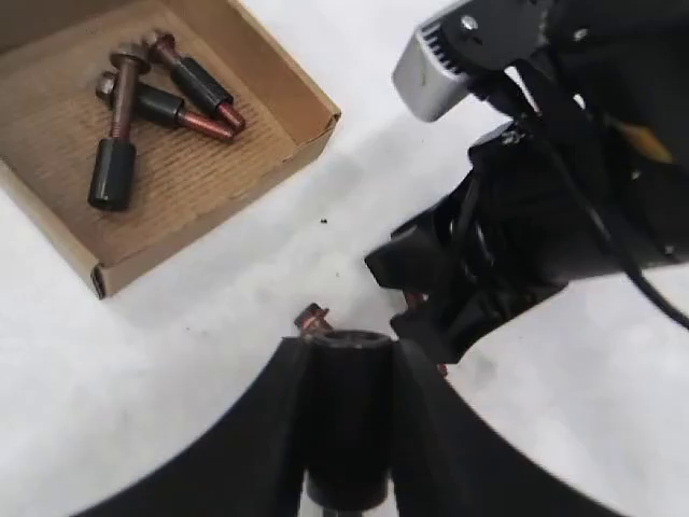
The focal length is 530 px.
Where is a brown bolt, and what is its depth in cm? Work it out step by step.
Position in the image: (127, 58)
Endpoints: (130, 43), (130, 133)
Span in pixels = 133 - 43 = 90 px
Real span ~ 4.8 cm
Distance from the camera = focal length * real span / span in pixels = 530 * 4.8 / 90 = 28.3 cm
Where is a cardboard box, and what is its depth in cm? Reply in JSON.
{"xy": [195, 180], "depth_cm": 29.4}
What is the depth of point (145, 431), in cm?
23.9
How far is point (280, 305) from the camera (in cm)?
28.0
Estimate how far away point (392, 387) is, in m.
0.107
